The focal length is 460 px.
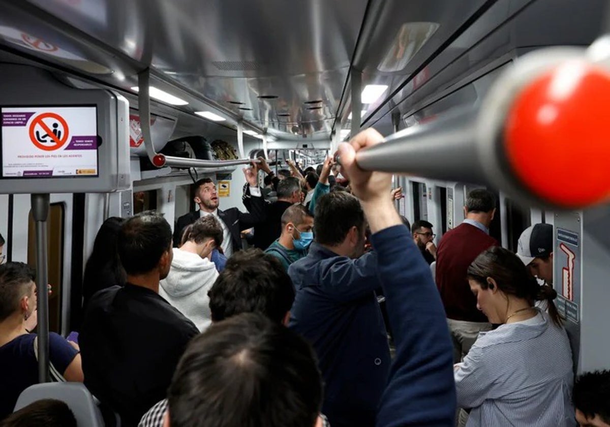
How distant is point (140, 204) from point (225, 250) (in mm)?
1224

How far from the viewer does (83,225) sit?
3.59 m

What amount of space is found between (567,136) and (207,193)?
15.2 feet

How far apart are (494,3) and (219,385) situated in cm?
152

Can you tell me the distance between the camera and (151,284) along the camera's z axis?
194 centimetres

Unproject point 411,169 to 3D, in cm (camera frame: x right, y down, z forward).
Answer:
(9, -4, 41)

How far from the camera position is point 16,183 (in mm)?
1812

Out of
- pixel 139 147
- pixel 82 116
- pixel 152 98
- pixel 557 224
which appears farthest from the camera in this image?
pixel 139 147

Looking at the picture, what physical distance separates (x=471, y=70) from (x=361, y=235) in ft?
3.97

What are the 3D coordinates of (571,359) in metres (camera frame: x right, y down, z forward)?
(1.09, 0.60, 1.90)

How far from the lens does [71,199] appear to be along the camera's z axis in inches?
136

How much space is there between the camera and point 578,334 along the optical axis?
205 cm

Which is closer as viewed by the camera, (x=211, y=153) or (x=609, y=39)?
(x=609, y=39)

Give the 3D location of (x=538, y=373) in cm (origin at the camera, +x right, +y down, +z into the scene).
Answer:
(91, 62, 181)

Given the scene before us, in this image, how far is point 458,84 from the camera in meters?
2.87

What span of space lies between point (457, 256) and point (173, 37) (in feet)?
7.56

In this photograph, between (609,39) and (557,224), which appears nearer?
(609,39)

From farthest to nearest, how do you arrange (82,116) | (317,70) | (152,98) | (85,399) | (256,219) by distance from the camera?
(256,219) > (152,98) > (317,70) > (82,116) > (85,399)

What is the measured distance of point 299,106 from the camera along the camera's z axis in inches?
166

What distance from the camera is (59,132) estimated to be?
1.88 m

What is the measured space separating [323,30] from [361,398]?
1522mm

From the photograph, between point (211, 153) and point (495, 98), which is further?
point (211, 153)

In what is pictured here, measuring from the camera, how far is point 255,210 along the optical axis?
16.6ft
